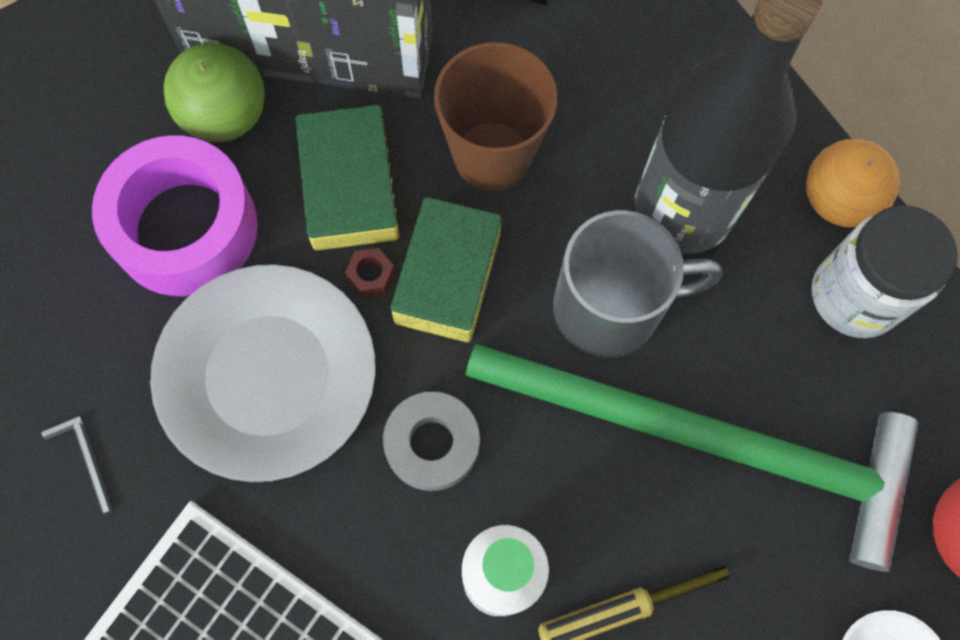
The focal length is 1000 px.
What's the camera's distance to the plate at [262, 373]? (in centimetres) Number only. 74.7
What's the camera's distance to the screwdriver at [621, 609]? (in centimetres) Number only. 68.4
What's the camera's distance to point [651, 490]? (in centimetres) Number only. 72.9
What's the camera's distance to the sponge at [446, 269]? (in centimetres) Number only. 73.9
